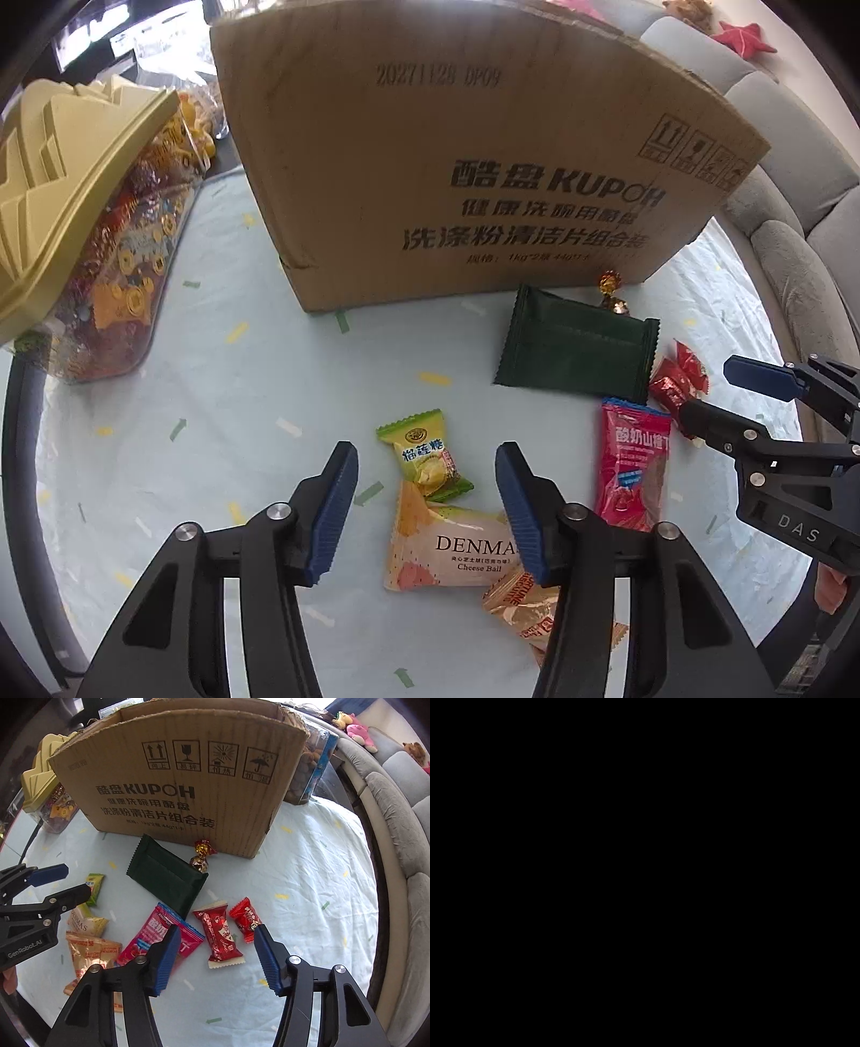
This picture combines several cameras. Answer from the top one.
Is the spot at pixel (353,576) less than 200 mm away from where the picture was taken?
[1] No
[2] Yes
[2]

Which one is closer up, the green durian candy near (424,456) or the cream Denmark cheese-ball pack near (446,548)?
[1] the cream Denmark cheese-ball pack
[2] the green durian candy
[1]

does the camera sit more than 60 mm from the open cardboard box near (456,162)
[1] Yes
[2] No
[1]

Estimate the camera's range to the spot at pixel (524,417).
[1] 227 mm
[2] 158 mm
[3] 110 mm
[2]

how far away is the pale cloth near (162,472) from the camera in this shot
[1] 129 mm
[2] 37 mm
[3] 20 mm
[4] 69 mm
[1]

Work out how far the spot at pixel (614,330) is from the camera's viewpoint.
[1] 93 mm
[2] 255 mm
[3] 154 mm
[3]

